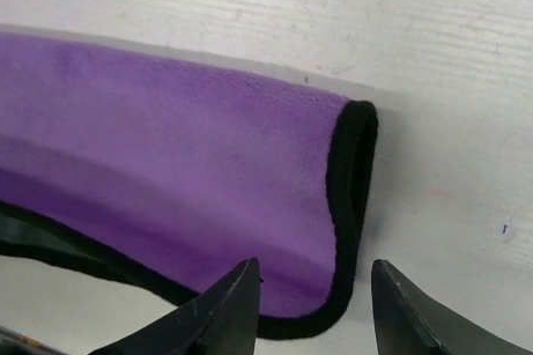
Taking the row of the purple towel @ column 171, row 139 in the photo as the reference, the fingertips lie below it.
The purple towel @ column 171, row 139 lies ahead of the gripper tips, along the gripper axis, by 3.3 in.
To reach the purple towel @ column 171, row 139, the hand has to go left.
